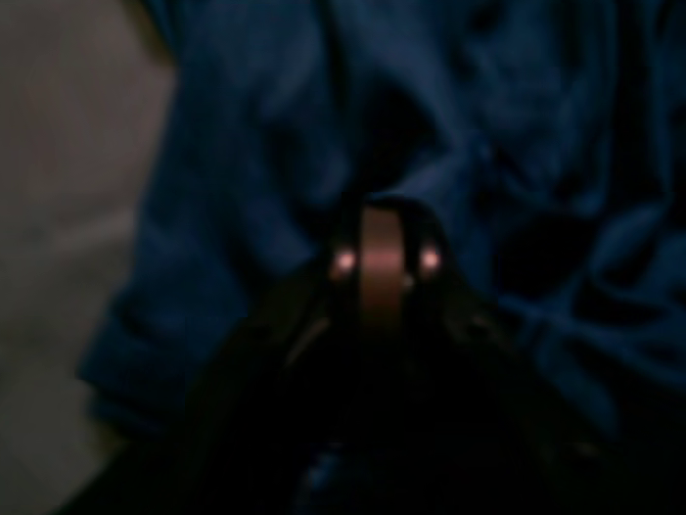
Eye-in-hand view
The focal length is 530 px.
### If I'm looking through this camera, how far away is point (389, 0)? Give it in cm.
Point (389, 0) sits about 14.8 cm away.

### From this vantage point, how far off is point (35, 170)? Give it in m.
Its depth is about 0.203 m.

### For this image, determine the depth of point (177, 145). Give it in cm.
Roughly 16.4 cm from the viewpoint.

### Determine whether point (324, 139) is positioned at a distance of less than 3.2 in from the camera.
No

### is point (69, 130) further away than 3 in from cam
Yes

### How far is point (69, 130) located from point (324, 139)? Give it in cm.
~10.4 cm

